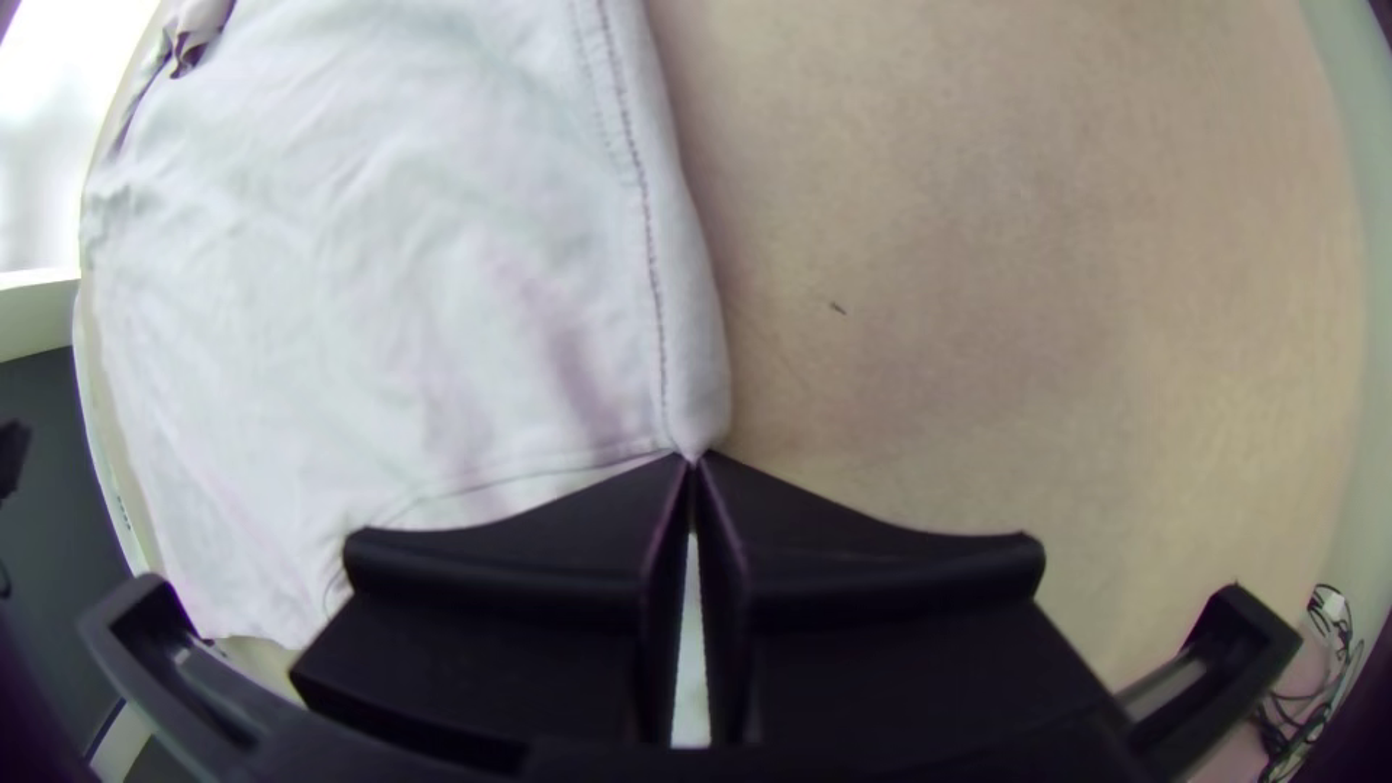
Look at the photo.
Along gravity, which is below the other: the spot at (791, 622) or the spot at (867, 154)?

the spot at (867, 154)

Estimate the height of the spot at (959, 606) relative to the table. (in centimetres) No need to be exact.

roughly 7 centimetres

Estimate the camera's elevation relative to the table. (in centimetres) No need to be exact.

roughly 11 centimetres

